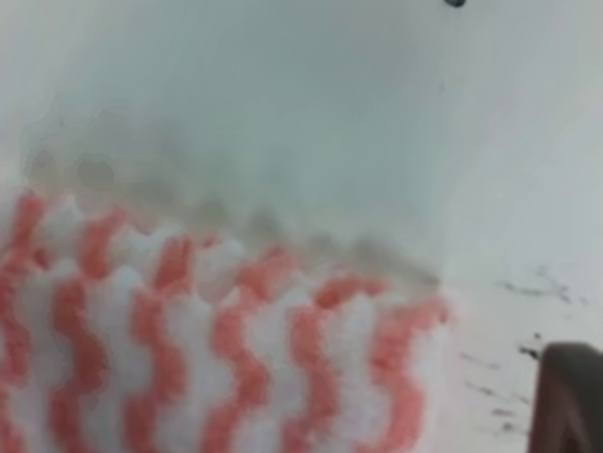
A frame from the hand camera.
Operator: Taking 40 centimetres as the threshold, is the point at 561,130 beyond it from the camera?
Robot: Nope
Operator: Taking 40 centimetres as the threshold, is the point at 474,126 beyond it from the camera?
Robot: Nope
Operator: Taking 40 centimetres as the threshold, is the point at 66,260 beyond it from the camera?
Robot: Nope
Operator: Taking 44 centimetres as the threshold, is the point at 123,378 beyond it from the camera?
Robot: Nope
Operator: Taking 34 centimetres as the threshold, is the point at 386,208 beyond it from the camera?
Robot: Nope
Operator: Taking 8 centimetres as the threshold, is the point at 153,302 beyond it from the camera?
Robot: Yep
